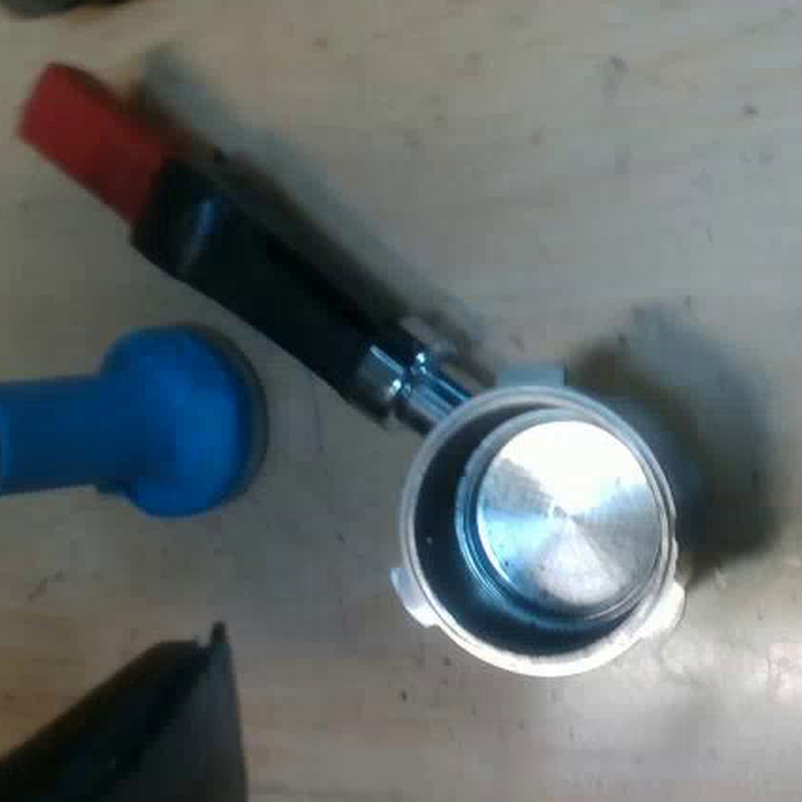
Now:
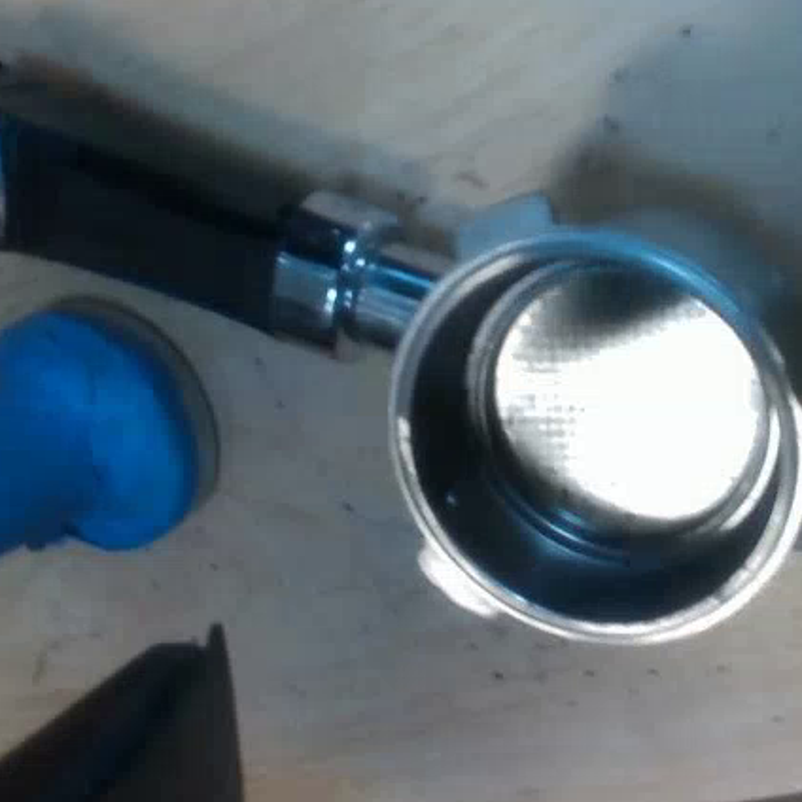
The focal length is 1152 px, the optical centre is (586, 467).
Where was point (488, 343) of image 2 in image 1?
[492, 446]
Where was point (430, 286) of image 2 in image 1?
[464, 399]
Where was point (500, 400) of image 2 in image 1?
[485, 487]
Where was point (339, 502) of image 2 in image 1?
[336, 531]
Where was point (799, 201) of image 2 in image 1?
[723, 426]
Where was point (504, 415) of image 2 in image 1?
[483, 498]
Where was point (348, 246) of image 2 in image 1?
[419, 357]
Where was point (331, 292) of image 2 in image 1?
[397, 382]
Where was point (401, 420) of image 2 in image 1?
[417, 476]
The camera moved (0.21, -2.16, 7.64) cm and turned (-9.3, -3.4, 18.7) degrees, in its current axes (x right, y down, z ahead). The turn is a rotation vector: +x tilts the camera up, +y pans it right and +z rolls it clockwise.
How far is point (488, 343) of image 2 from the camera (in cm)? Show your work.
In image 1: (492, 446)
Lens distortion: small
Without the rotation = (492, 446) rotated by (9.3, 3.4, -18.7) degrees = (526, 281)
Parallax in y = 281 − 343 = -62 px
Pixels from centre = 281 − 467 = -186 px
Depth = (focal length × move down − pixels from centre × move ahead) ÷ parallax = (1152 × (-2.16) − (-186) × 7.64) ÷ (-62) = (-2488.32 − (-1421.04)) ÷ (-62) = -1067.28 ÷ (-62) = 17.2 cm
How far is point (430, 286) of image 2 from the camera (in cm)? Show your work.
In image 1: (464, 399)
Lens distortion: small
Without the rotation = (464, 399) rotated by (9.3, 3.4, -18.7) degrees = (484, 245)
Parallax in x = 484 − 430 = 54 px
Pixels from centre = 484 − 586 = -102 px
Depth = (focal length × move right − pixels from centre × move ahead) ÷ parallax = (1152 × 0.21 − (-102) × 7.64) ÷ 54 = (241.92 − (-779.28)) ÷ 54 = 1021.2 ÷ 54 = 18.9 cm
